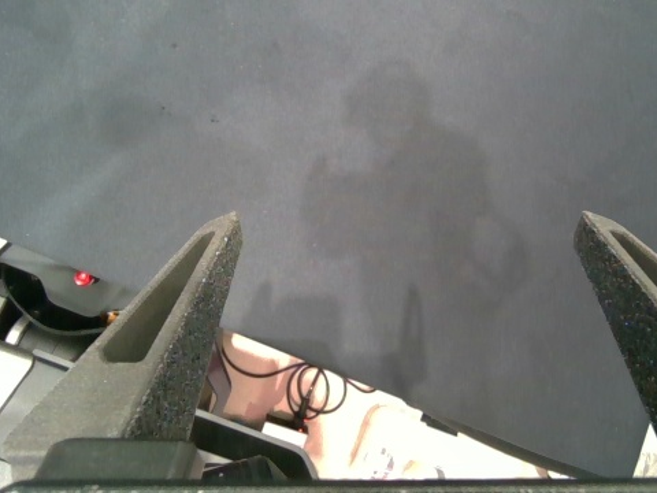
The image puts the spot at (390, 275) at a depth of thirty-one centimetres.
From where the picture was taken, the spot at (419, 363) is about thirty-one centimetres away.
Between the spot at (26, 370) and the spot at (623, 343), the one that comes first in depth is the spot at (623, 343).
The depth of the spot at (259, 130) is thirty-one centimetres.
